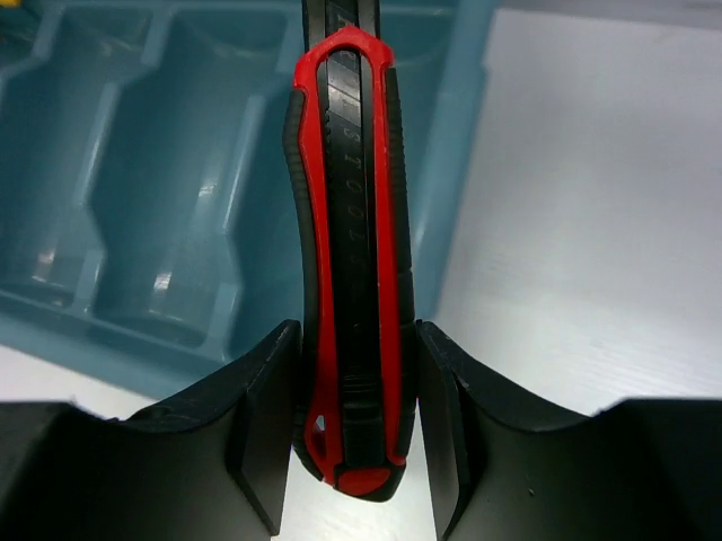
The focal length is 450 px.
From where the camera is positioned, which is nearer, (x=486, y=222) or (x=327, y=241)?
(x=327, y=241)

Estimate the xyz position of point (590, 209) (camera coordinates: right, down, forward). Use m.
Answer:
(0.153, -0.039, 0.290)

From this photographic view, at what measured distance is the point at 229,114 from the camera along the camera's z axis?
35.4 cm

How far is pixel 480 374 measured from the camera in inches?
3.72

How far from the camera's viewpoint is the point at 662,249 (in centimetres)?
27.5

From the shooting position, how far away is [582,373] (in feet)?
0.910

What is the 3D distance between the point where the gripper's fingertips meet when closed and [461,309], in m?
0.170

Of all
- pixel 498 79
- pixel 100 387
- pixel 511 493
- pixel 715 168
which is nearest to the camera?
pixel 511 493

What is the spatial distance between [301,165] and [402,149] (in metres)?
0.028

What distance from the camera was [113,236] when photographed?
32.4 cm

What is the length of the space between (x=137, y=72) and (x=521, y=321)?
0.328 metres

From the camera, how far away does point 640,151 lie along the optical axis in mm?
286

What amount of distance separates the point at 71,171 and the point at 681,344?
0.474m

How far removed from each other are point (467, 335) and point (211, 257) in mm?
197

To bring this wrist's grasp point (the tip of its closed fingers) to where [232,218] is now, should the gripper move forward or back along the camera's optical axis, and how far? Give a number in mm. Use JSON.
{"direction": "forward", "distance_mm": 124}

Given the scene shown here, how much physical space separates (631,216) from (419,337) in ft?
0.753

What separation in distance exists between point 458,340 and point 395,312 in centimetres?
19.1

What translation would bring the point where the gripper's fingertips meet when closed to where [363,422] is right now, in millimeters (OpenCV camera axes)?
(2, 23, -22)

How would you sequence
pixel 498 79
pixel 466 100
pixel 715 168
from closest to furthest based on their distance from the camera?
pixel 466 100, pixel 715 168, pixel 498 79

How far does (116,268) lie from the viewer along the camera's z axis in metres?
0.332

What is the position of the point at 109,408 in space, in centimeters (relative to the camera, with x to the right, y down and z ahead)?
(-20.8, 11.8, 37.1)

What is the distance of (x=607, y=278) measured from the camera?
0.281 m

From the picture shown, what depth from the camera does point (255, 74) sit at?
35.2 centimetres

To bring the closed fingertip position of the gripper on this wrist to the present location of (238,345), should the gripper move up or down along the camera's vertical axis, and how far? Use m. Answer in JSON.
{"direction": "down", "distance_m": 0.029}

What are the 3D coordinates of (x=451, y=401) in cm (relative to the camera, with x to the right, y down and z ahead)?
(1.7, 2.4, 7.9)

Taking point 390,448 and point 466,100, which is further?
point 466,100

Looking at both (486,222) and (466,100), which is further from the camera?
(486,222)
